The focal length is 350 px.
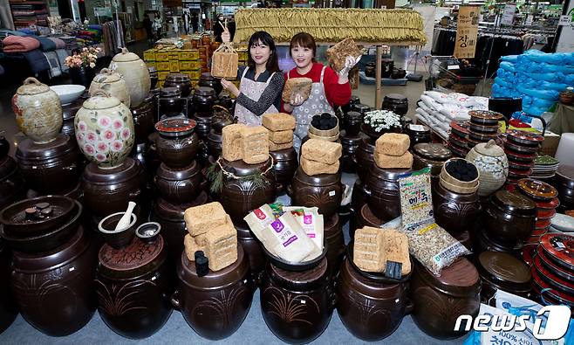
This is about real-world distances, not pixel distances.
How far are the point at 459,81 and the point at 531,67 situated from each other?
7.09ft

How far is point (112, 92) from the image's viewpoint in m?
2.41

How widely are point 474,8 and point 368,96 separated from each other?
146 inches

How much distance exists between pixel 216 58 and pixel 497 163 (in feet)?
7.01

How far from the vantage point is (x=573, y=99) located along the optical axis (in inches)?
163

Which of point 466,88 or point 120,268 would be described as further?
point 466,88

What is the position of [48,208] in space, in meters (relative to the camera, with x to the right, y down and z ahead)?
(-1.21, 0.18, 1.80)

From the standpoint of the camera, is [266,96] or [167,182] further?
[266,96]

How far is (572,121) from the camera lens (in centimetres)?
404

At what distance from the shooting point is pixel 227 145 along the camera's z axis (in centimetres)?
215

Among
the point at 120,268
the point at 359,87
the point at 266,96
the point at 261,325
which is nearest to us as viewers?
the point at 120,268

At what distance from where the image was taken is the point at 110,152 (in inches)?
82.8

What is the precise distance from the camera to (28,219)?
176 cm

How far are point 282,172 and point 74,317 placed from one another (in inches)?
60.0

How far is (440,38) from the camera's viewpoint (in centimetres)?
1003

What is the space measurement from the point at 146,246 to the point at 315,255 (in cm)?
90

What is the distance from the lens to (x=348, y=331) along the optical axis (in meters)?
2.04

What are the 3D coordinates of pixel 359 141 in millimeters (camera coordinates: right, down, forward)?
(638, -275, 3094)

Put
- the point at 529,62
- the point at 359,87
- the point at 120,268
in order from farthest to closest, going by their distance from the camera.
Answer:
1. the point at 359,87
2. the point at 529,62
3. the point at 120,268

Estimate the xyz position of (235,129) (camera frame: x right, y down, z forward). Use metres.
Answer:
(-0.32, -0.26, 2.14)

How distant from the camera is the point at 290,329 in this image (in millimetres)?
1812

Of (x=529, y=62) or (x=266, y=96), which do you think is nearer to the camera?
(x=266, y=96)

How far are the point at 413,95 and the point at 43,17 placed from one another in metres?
8.52
